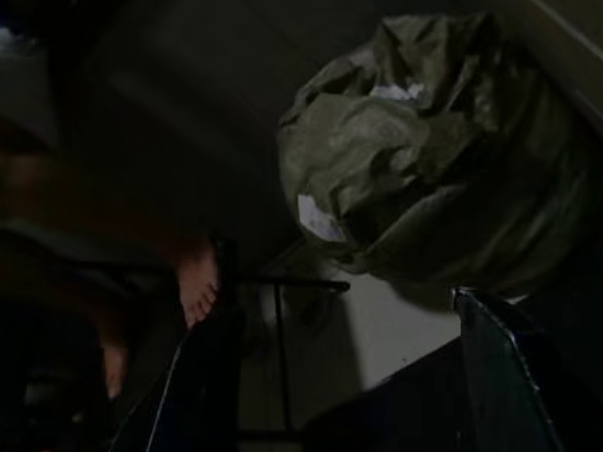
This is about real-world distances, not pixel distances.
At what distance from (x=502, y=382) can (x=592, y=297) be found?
37.78 inches

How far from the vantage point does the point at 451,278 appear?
1.011 metres

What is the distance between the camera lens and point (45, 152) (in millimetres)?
983

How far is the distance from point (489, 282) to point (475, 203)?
18.2 cm

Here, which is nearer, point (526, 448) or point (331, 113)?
point (526, 448)

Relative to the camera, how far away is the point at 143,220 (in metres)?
1.106

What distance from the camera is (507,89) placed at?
35.01 inches

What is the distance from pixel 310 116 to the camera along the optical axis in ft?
3.367

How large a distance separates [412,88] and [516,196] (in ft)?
0.796

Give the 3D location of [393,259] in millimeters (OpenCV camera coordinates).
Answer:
(160, 57, 989)

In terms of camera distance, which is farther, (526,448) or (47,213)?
(47,213)

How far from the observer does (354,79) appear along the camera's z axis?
3.499ft

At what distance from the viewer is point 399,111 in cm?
87.5

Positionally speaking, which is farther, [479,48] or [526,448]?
[479,48]

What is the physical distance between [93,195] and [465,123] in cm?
64.6

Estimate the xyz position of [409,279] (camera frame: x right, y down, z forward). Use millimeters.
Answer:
(197, 97, 1043)

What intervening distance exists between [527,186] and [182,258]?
26.15 inches

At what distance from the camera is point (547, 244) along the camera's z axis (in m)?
0.924

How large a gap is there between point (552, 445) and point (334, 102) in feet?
3.044

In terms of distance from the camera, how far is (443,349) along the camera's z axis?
1.129 meters

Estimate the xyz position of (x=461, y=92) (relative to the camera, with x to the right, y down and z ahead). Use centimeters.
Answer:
(24.3, -20.5, 86.2)
